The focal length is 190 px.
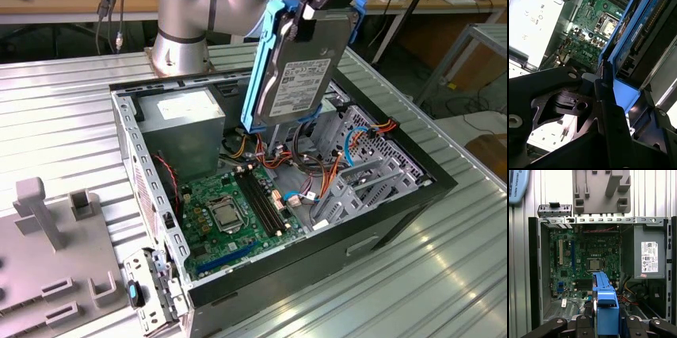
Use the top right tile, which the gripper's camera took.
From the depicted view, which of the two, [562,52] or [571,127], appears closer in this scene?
[562,52]

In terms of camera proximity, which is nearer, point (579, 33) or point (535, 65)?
point (535, 65)

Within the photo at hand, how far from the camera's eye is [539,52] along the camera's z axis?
0.36 metres

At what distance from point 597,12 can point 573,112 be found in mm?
385

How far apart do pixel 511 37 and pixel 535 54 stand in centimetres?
4.8

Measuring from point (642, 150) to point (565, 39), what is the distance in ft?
1.43

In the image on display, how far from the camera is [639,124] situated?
0.424 feet

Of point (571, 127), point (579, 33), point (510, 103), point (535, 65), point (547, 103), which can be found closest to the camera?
point (510, 103)

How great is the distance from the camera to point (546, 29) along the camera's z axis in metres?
0.34

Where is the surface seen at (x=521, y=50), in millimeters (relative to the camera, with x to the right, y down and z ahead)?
(-126, -59, 359)

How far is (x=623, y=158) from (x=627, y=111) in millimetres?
86

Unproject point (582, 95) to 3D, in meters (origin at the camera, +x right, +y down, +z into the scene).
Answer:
(-0.006, 0.006, 0.109)

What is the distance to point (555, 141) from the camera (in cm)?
66.5

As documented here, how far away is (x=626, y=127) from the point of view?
8.5 centimetres

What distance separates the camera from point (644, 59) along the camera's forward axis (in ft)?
0.45

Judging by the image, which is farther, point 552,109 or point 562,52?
point 562,52

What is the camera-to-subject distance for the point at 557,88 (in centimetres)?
9.7

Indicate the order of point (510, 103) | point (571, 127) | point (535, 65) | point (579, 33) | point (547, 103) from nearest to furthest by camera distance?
point (510, 103)
point (547, 103)
point (535, 65)
point (579, 33)
point (571, 127)

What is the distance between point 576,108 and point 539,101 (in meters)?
0.03

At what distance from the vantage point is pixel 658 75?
47.9 cm

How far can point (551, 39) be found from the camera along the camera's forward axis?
0.36 metres

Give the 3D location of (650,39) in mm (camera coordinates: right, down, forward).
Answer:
(40, -32, 133)

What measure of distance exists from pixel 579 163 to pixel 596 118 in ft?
0.10
